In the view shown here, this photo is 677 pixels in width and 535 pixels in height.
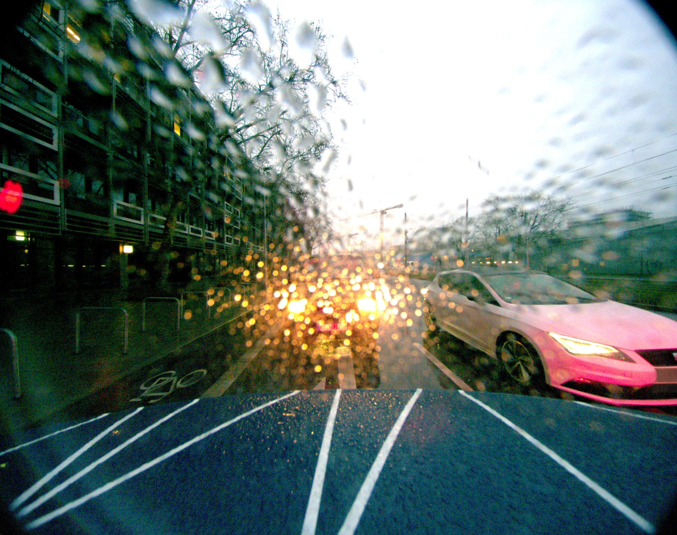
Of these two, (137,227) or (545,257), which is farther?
(545,257)

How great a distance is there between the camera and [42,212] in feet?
34.0

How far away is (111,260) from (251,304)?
17.0m

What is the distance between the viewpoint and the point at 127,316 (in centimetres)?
824

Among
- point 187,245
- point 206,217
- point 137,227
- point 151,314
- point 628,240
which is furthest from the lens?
point 628,240

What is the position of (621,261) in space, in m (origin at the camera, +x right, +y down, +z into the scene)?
(40.96, -1.29, 34.57)

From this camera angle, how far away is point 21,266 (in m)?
14.6

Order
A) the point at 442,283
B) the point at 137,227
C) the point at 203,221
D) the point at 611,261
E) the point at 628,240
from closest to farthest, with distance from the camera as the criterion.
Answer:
the point at 442,283 → the point at 137,227 → the point at 203,221 → the point at 628,240 → the point at 611,261

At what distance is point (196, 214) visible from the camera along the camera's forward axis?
81.1ft

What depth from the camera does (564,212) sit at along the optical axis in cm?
5998

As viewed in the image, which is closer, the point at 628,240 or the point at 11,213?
the point at 11,213

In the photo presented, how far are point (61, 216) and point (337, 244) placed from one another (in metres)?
53.4

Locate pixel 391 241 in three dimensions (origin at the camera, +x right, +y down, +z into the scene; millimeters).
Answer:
(9268, -5190, 42992)

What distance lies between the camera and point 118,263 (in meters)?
15.8

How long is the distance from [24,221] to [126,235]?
4406mm

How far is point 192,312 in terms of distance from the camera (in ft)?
30.3

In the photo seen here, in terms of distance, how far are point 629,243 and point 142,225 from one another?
187 ft

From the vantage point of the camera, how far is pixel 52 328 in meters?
6.63

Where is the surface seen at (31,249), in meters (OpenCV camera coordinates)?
(-18.92, -1.30, 14.58)

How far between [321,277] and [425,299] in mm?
2611

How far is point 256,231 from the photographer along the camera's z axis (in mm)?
40691

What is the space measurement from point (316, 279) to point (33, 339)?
6.79 m

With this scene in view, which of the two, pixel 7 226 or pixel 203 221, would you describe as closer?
pixel 7 226
